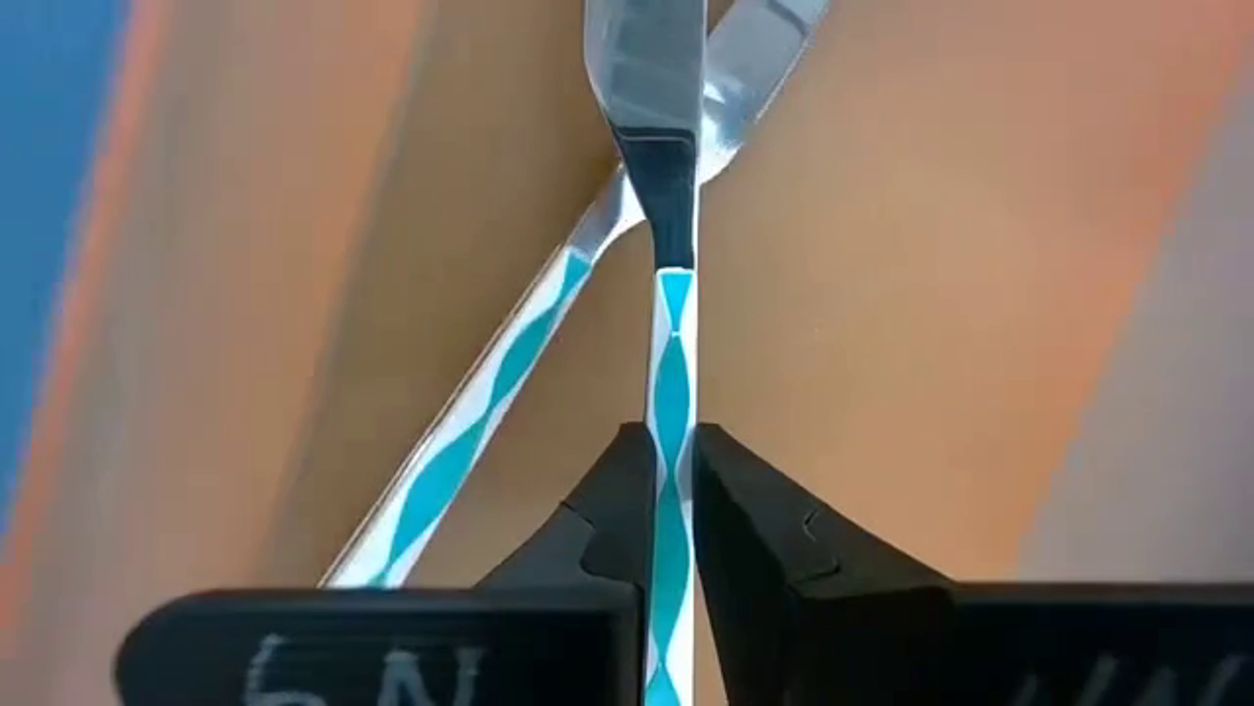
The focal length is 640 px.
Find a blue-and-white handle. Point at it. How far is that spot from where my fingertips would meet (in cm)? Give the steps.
Where the fingertips would meet: pixel (684, 455), depth ~ 10.9 cm
Blue-and-white handle: pixel (381, 555), depth ~ 13.0 cm
Ahead = object depth - fingertip depth = 13.0 - 10.9 = 2.1 cm
Right of the fingertips ~ -6.0 cm
Down from the fingertips ~ 2.4 cm
Distance = sqrt(ahead**2 + right**2 + down**2) = sqrt(2.1**2 + (-6.0)**2 + 2.4**2) = 6.8 cm
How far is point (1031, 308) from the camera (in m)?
0.154
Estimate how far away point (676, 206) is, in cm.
10.9
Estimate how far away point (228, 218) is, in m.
0.126
